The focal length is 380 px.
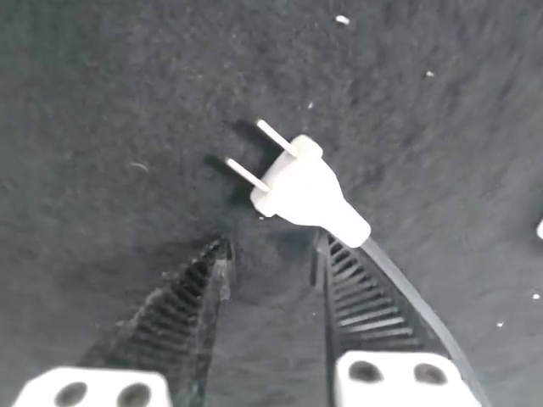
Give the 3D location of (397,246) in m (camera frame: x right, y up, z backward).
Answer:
(0.047, -0.017, -0.139)

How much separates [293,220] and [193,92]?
0.155 ft

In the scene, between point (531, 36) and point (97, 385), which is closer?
point (97, 385)

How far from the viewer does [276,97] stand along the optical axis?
107 millimetres

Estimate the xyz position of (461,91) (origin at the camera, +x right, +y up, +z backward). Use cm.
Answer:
(5.9, 3.2, -11.6)

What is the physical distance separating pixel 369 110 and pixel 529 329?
13.6cm

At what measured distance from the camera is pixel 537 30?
0.366 ft

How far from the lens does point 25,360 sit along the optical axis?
0.422 feet

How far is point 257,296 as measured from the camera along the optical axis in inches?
5.38

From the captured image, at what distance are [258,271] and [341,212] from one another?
1.42 inches

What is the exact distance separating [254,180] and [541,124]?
9.6cm

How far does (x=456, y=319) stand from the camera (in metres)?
0.16

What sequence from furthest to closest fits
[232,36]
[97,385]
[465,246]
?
1. [465,246]
2. [232,36]
3. [97,385]

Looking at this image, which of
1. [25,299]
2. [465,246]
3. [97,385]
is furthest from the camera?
[465,246]

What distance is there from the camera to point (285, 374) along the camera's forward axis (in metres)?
0.16

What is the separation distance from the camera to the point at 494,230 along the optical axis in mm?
143

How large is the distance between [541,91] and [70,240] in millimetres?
151

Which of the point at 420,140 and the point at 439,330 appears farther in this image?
the point at 439,330

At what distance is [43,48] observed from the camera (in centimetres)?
9.2

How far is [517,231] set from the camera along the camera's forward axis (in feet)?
0.48

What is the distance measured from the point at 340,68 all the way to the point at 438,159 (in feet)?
0.15

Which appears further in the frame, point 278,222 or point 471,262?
point 471,262

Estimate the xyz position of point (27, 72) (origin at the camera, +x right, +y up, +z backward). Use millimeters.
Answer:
(-58, 31, -93)
